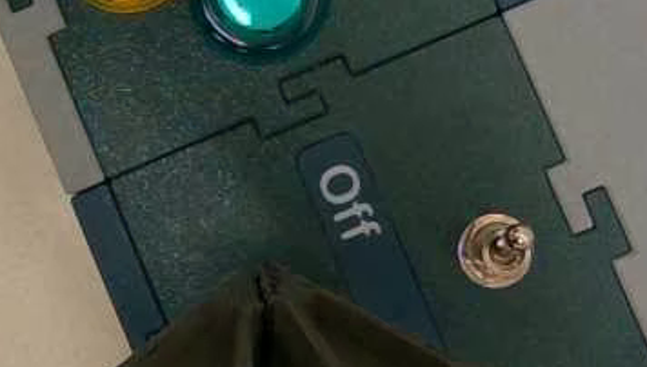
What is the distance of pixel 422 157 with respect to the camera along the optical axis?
0.596 ft

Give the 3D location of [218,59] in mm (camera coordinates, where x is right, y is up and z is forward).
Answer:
(-25, 29, 178)

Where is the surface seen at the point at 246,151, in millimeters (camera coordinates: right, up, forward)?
(-18, 7, 178)

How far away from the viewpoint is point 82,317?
259 millimetres

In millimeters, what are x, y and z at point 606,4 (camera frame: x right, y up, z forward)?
(63, 41, 185)

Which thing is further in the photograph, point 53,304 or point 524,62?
point 53,304

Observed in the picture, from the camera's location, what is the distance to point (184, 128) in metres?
0.177

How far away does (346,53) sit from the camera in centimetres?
18.0

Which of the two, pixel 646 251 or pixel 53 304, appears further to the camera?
pixel 53 304

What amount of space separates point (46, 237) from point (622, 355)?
179 mm

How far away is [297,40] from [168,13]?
3.1 cm

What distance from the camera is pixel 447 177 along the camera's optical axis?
18.2cm

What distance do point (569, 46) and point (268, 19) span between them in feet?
0.227

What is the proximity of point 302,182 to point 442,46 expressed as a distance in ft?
0.147

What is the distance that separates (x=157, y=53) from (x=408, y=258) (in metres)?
0.075

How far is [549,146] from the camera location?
184 mm

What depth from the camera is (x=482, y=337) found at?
0.600 ft

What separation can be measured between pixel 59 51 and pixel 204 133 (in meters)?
0.040

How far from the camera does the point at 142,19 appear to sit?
176 mm

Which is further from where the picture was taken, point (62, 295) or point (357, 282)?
point (62, 295)

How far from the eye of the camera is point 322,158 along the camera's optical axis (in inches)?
7.07
